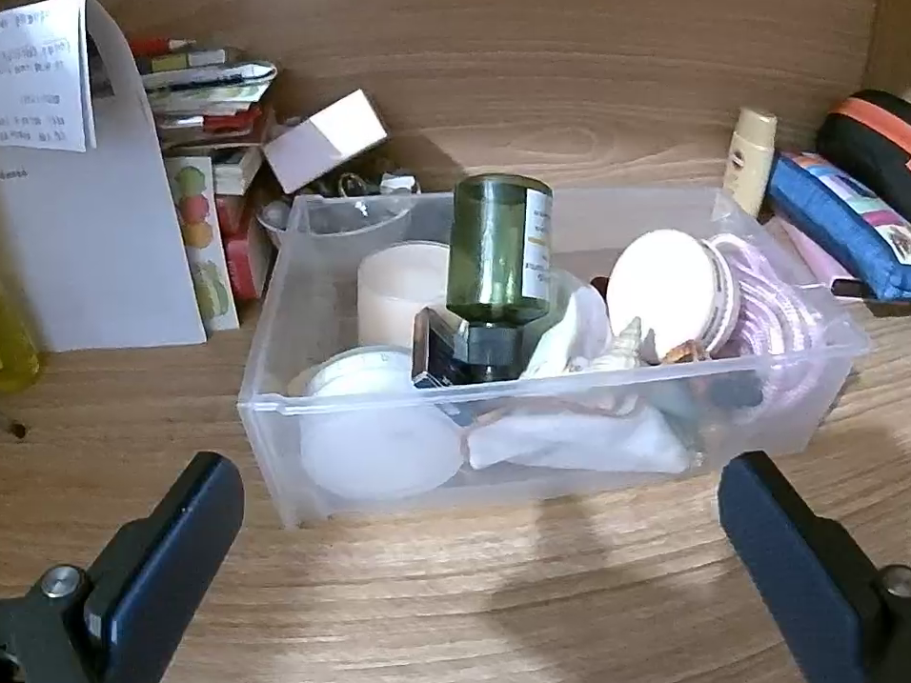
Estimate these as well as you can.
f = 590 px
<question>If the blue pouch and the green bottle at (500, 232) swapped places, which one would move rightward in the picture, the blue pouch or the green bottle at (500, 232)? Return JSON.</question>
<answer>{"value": "the green bottle"}</answer>
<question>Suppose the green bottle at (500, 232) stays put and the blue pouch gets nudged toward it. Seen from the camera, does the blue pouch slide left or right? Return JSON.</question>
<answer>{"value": "left"}</answer>
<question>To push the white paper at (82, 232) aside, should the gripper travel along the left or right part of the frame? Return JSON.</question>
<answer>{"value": "left"}</answer>
